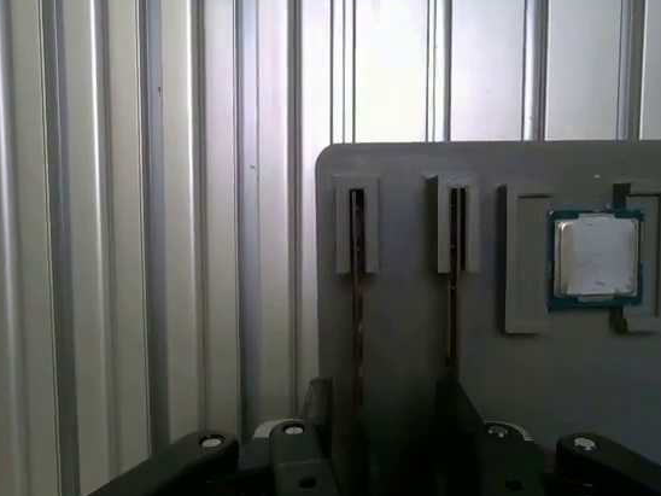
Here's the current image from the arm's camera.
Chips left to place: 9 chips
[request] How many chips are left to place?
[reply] There are 9 chips left to place.
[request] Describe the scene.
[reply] A grey plate with raised holders sits against a ridged silvery surface. Two thin upright boards stand in narrow slots, and a square chip with a silver top sits between brackets on the right. Black gripper parts show along the bottom edge.
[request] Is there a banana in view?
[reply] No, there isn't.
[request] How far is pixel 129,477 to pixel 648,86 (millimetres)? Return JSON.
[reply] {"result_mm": 222}
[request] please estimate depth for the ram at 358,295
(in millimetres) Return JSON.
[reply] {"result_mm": 179}
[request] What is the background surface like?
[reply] It is a ridged, silvery-grey surface that looks like metal.
